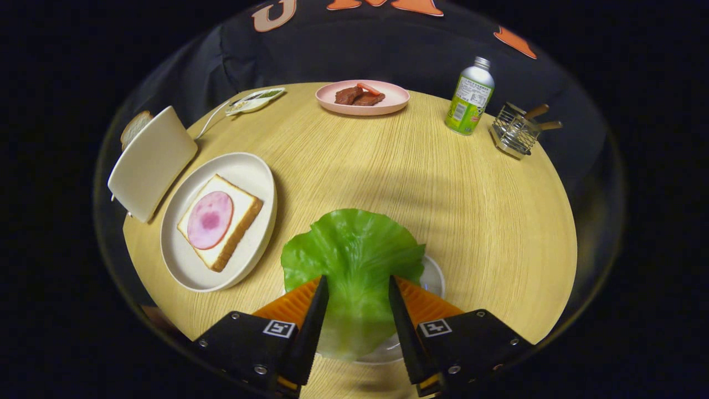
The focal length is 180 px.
**checking depth order, the leafy greens at (x=352, y=252) or the point at (x=266, y=187) nearer the camera?**
leafy greens at (x=352, y=252)

**how far between the point at (x=332, y=286) and the point at (x=266, y=187)
(in centimeters) Leave out the unit.**
14.7

**Out of the point at (x=339, y=272) and the point at (x=502, y=243), which is closer in?**
point at (x=339, y=272)

**Which is closer: the point at (x=332, y=286), the point at (x=316, y=317)?**
point at (x=316, y=317)

**Tell me the distance from the viewpoint to the point at (x=347, y=107). (in centimeters) Leave out the unit.**
25.9

**Looking at this photo, what's the depth of the point at (x=361, y=285)? (in centimeters) Leave out the unit.**
13.2

**Let me check the distance from the leafy greens at (x=352, y=252) to the point at (x=339, y=272). (in centimeters) Leave out the unit.**
2.2

